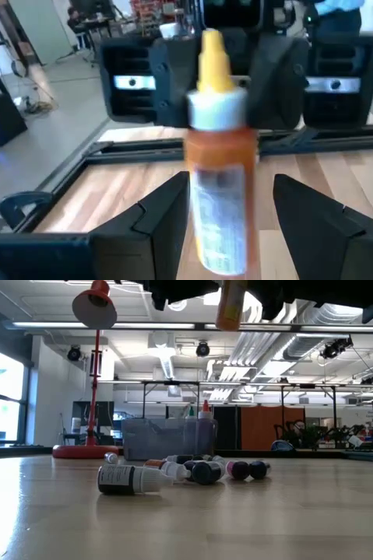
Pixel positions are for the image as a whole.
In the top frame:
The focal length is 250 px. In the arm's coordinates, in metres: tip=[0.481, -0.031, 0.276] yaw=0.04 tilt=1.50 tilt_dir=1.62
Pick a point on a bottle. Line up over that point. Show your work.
Bottle: at (220, 193)
Spot straight below the gripper: (236, 185)
Offset right in the image ≈ -0.008 m
Offset up in the image ≈ 0.002 m
Image right, in the arm's axes = (cos(yaw), sin(yaw)) = (cos(0.04), sin(0.04)) = (0.999, 0.040)
Image up, in the arm's axes = (-sin(yaw), cos(yaw)) = (-0.040, 0.999)
Move = offset right × image right + offset up × image up = -0.008 × (0.999, 0.040) + 0.002 × (-0.040, 0.999) = (-0.008, 0.002) m
Target = tip + move = (0.481, -0.031) + (-0.008, 0.002) = (0.473, -0.029) m
Length of the move = √((-0.008)² + 0.002²) = 0.008 m
Lined up before moving (within 0.02 m)? 0.008 < 0.02, so yes
